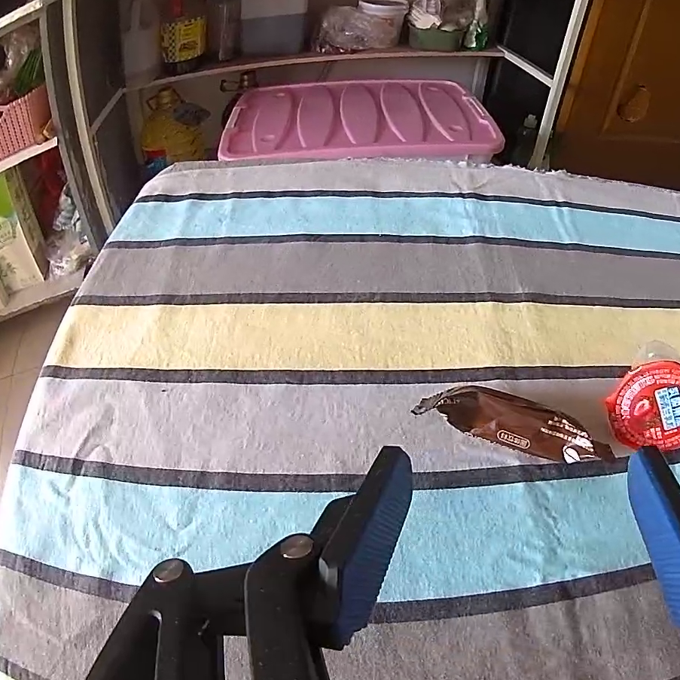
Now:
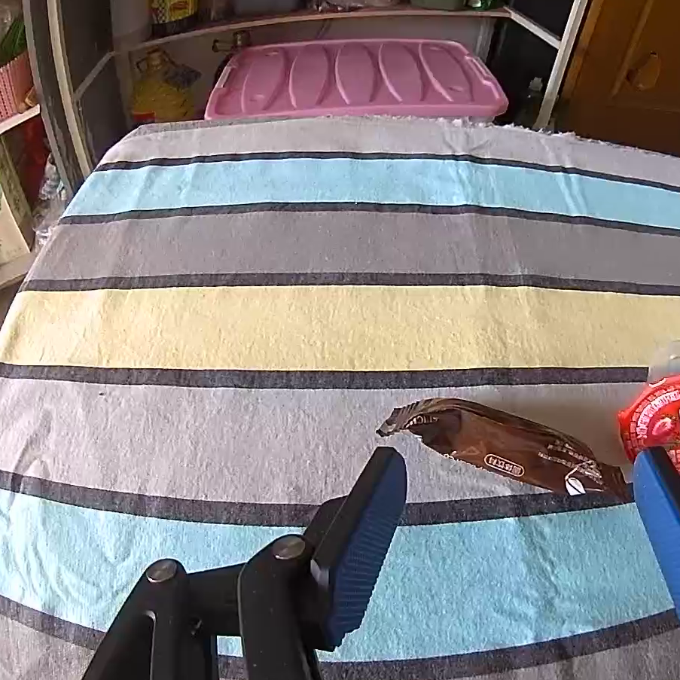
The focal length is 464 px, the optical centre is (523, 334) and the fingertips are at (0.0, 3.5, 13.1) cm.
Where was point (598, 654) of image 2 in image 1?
[596, 595]
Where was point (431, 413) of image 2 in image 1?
[455, 395]
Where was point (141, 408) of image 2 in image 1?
[201, 401]
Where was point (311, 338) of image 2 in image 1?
[350, 344]
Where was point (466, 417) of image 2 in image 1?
[482, 399]
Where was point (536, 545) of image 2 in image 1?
[541, 504]
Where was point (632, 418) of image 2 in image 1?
[616, 401]
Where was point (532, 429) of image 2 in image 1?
[535, 407]
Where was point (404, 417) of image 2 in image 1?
[432, 401]
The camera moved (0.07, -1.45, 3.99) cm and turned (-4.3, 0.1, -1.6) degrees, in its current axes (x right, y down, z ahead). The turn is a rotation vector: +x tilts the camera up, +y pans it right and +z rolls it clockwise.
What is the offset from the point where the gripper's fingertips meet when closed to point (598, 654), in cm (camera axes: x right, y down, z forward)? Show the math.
In image 1: (596, 595)
Lens distortion: too large to triangulate
Depth ≈ 12.2 cm
Right of the camera ≈ 2.4 cm
Down from the camera ≈ 10.3 cm
From the fingertips = (right, down, depth) - fingertips = (2.4, 10.3, 12.2) - (0.0, 3.5, 13.1) = (2.4, 6.8, -0.9) cm
Between the fingers? no
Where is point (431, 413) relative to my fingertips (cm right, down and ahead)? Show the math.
In image 1: (455, 395)
Lens distortion: small
With the camera's turn undone = (455, 395) rotated by (4.3, -0.1, 1.6) degrees = (453, 358)
Parallax in y = 358 - 413 = -55 px
Pixels from centre = 358 - 334 = 24 px
Depth = (focal length * move down - pixels from centre * move ahead) / parallax = (464 * (-1.45) - 24 * 3.99) / (-55) = (-672.8 - 95.76) / (-55) = -768.56 / (-55) = 14.0 cm
Right of the camera = (x - centre x) * depth / focal length = (431 - 523) * 14.0 / 464 = -2.8 cm
Down from the camera = (y - centre y) * depth / focal length = (413 - 334) * 14.0 / 464 = 2.4 cm
From the fingertips = (right, down, depth) - fingertips = (-2.8, 2.4, 14.0) - (0.0, 3.5, 13.1) = (-2.8, -1.1, 0.9) cm
Between the fingers? maybe
